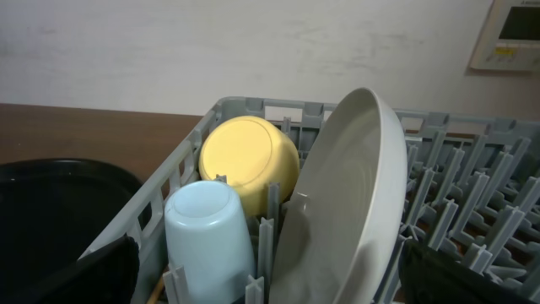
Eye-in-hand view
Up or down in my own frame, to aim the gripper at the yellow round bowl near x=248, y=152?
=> Go down.
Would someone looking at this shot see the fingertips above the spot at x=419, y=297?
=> Yes.
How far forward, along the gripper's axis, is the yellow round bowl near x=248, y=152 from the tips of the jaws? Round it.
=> Roughly 8 in ahead of the tips.
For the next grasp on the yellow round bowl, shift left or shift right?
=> left
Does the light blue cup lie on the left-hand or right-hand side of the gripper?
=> left
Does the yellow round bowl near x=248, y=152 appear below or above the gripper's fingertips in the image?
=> The yellow round bowl near x=248, y=152 appears above the gripper's fingertips in the image.
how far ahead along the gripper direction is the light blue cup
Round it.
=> Roughly 3 in ahead of the tips.
